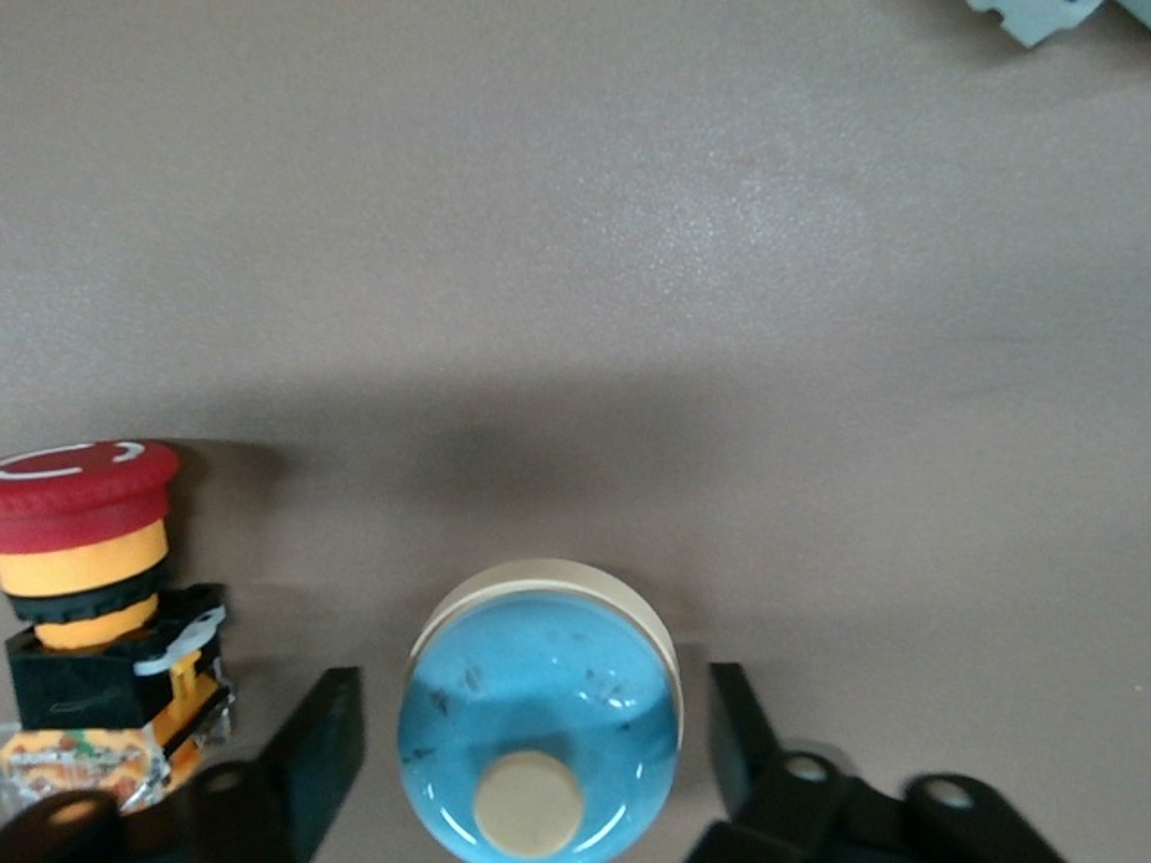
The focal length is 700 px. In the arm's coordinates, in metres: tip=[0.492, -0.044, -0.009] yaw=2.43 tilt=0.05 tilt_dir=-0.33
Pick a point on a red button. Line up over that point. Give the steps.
Red button: pixel (74, 495)
Going straight down, the gripper lands at: (533, 687)
Offset right in the picture ~ -0.080 m
Offset up in the picture ~ 0.053 m
Picture right, in the arm's axes = (cos(yaw), sin(yaw)) = (cos(2.43), sin(2.43)) = (-0.757, 0.653)
Picture up, in the arm's axes = (-sin(yaw), cos(yaw)) = (-0.653, -0.757)
Move = offset right * picture right + offset up * picture up = -0.080 * (-0.757, 0.653) + 0.053 * (-0.653, -0.757) = (0.026, -0.092) m
Goal = tip + move = (0.492, -0.044) + (0.026, -0.092) = (0.518, -0.136) m
Length of the move = sqrt(0.026**2 + (-0.092)**2) = 0.096 m
Lined up to begin with (within 0.02 m)? 0.096 >= 0.02, so no
